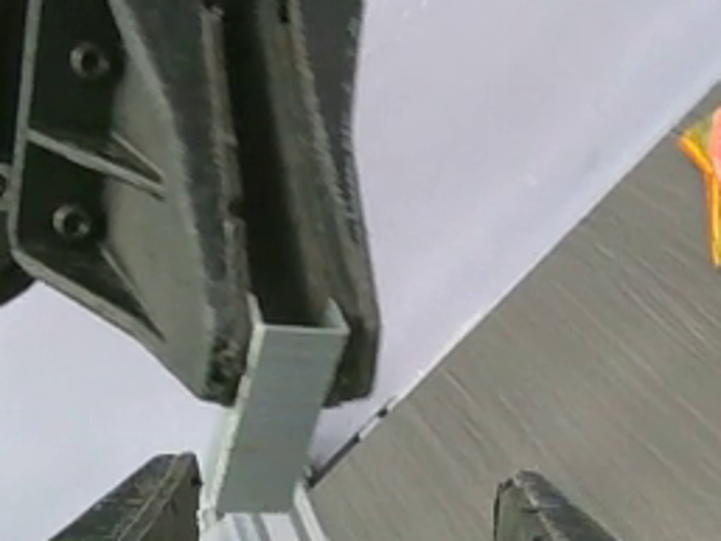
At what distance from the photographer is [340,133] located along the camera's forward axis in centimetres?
17.9

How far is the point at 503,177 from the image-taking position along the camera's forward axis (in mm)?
805

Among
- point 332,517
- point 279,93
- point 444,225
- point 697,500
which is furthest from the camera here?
point 444,225

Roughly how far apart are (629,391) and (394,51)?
0.278 meters

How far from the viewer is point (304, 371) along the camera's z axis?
0.151 m

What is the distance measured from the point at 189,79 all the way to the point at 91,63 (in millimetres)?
40

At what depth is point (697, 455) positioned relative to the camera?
0.574 metres

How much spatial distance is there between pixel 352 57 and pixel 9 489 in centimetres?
70.0

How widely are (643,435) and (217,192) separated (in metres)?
0.490

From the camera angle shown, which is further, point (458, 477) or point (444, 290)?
point (444, 290)

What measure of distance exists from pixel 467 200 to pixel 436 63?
0.104 meters

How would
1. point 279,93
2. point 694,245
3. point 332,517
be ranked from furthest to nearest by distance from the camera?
point 332,517 → point 694,245 → point 279,93

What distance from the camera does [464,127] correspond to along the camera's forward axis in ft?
2.567

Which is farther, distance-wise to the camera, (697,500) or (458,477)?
(458,477)

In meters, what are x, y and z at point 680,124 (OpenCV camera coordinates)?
(0.224, -0.101, 0.777)

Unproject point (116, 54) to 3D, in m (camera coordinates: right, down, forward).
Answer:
(-0.045, -0.039, 0.205)

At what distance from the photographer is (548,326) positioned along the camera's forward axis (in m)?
0.722

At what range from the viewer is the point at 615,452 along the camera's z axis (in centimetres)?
61.3

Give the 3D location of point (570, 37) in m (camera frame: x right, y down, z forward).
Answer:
(0.147, -0.161, 0.778)

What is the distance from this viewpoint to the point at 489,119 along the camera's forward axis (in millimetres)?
785

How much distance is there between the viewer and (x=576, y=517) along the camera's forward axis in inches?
4.56

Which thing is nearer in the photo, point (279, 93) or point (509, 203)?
point (279, 93)

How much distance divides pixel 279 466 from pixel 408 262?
0.658m
